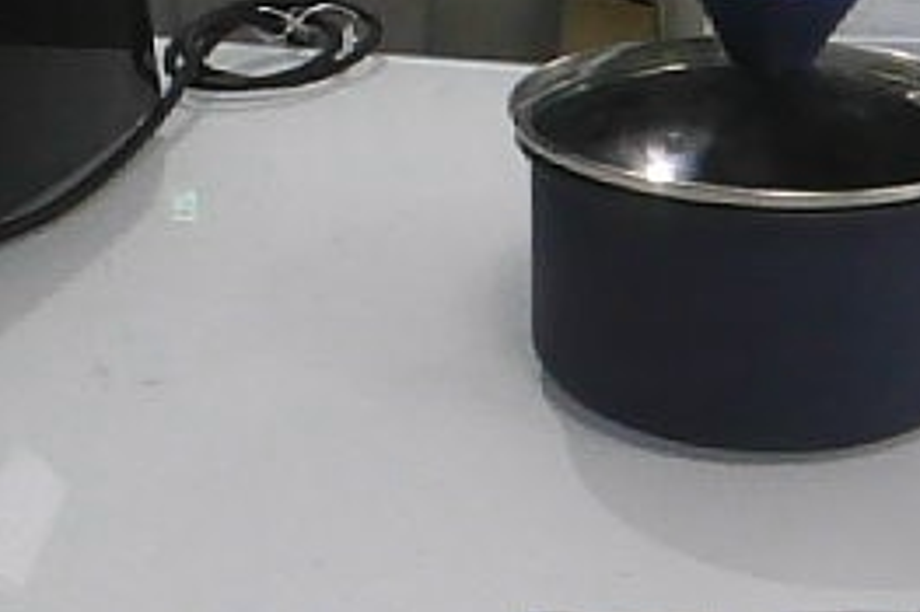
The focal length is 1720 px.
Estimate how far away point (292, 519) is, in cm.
49.5
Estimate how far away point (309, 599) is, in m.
0.459
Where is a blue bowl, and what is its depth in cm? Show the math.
Pixel: (774, 5)
Edge pixels: (708, 12), (844, 12)
Size in pixels = 844 - 708 = 136 px
True size: about 4.5 cm
Depth = focal length * true size / size in pixels = 1720 * 4.5 / 136 = 56.9 cm
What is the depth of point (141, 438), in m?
0.533
